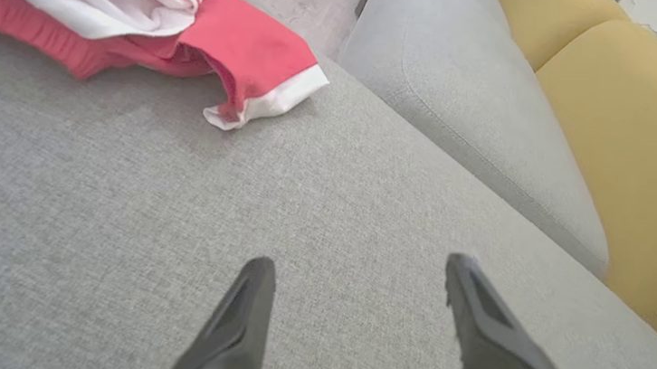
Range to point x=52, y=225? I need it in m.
Looks like 0.165 m.
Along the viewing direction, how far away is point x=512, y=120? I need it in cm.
I'd estimate 76.8 cm.
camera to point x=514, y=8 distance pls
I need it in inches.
84.6 in or so.
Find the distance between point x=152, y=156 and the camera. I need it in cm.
Close to 21.0 cm.
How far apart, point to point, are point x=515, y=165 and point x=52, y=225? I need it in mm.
Just about 665 mm.
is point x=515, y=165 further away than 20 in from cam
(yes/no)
Yes.
